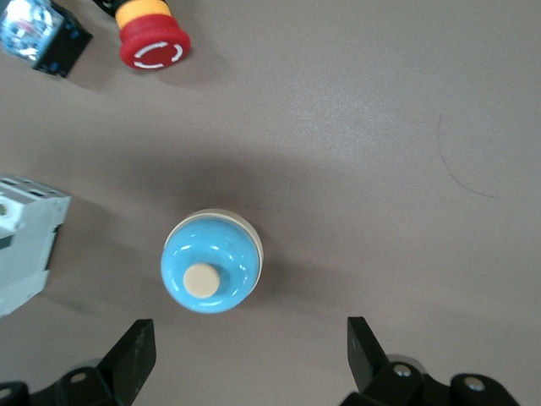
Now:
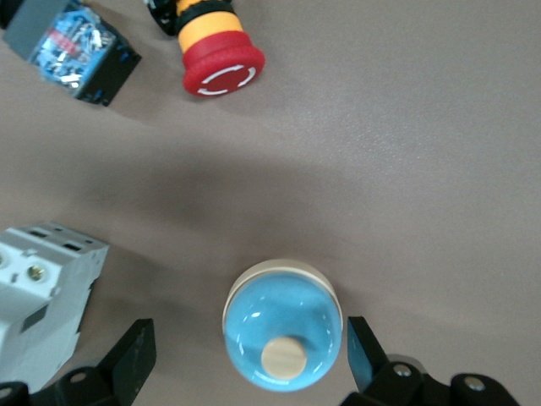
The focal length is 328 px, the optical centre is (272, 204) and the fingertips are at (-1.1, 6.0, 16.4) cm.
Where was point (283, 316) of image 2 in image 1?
[205, 248]
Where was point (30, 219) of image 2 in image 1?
[4, 173]
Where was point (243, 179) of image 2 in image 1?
[181, 141]
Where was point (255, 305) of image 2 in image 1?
[186, 241]
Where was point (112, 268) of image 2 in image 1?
[75, 216]
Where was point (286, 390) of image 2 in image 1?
[206, 311]
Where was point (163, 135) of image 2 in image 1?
[112, 103]
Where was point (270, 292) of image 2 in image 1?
[199, 231]
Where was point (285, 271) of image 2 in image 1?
[215, 217]
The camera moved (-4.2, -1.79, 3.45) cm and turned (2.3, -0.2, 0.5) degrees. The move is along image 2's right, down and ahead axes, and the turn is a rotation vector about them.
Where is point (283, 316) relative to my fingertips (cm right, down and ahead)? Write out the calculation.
In image 1: (205, 248)
Lens distortion: small
With the camera's turn undone = (205, 248) rotated by (-2.3, 0.2, -0.5) degrees = (206, 262)
Disparity in x = 206 - 283 = -77 px
Pixels from centre = 206 - 272 = -66 px
Depth = (focal length * move right - pixels from centre * move ahead) / disparity = (328 * (-4.2) - (-66) * 3.45) / (-77) = (-1377.6 - (-227.7)) / (-77) = -1149.9 / (-77) = 14.9 cm
Right of the camera = (x - centre x) * depth / focal length = (283 - 272) * 14.9 / 328 = 0.5 cm
Down from the camera = (y - centre y) * depth / focal length = (316 - 204) * 14.9 / 328 = 5.1 cm
Offset = (right, down, depth) - fingertips = (0.5, 5.1, 14.9) - (-1.1, 6.0, 16.4) = (1.6, -0.9, -1.5) cm
If I closed now, would that point be between the fingertips? maybe
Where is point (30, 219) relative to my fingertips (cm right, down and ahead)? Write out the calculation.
In image 1: (4, 173)
Lens distortion: small
With the camera's turn undone = (4, 173) rotated by (-2.3, 0.2, -0.5) degrees = (6, 189)
Disparity in y = 189 - 219 = -30 px
Pixels from centre = 189 - 204 = -15 px
Depth = (focal length * move down - pixels from centre * move ahead) / disparity = (328 * (-1.79) - (-15) * 3.45) / (-30) = (-587.12 - (-51.75)) / (-30) = -535.37 / (-30) = 17.8 cm
Right of the camera: about -13.3 cm
Down from the camera: about 0.8 cm
Offset = (right, down, depth) - fingertips = (-13.3, 0.8, 17.8) - (-1.1, 6.0, 16.4) = (-12.2, -5.2, 1.4) cm
If I closed now, would that point be between the fingertips? no
